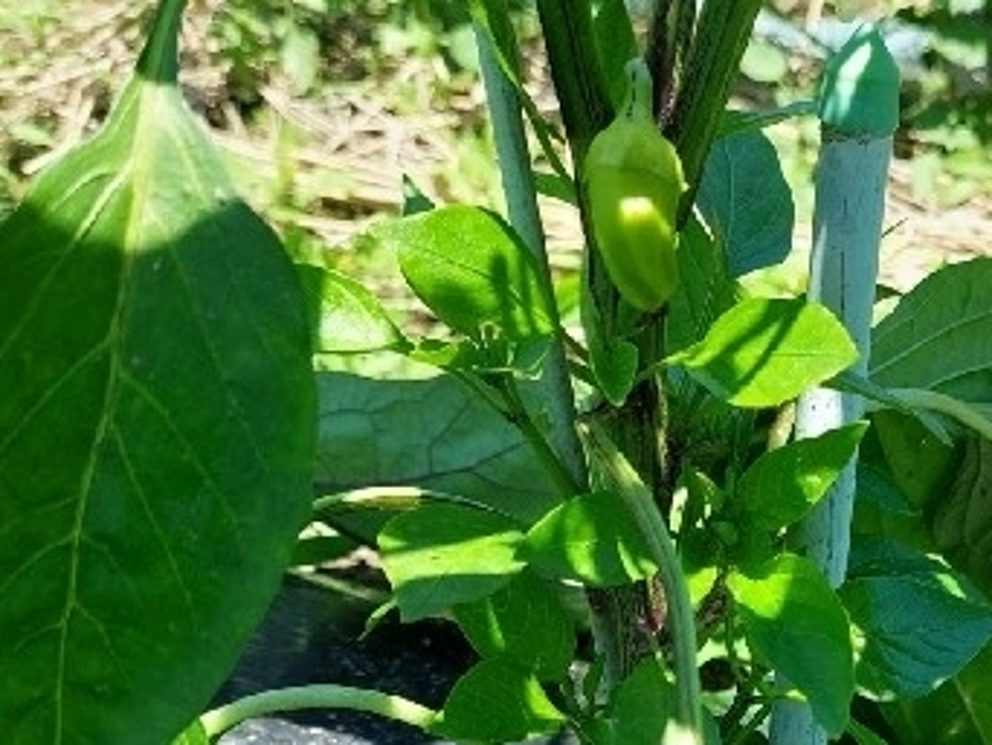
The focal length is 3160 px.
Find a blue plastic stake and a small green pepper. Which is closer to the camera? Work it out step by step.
Blue plastic stake: at (854, 305), depth ≈ 77.2 cm
Small green pepper: at (636, 198), depth ≈ 62.3 cm
Comparison: 62.3 < 77.2
Answer: small green pepper
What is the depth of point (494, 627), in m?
0.75
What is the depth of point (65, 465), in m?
0.57
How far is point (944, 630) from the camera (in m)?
0.74
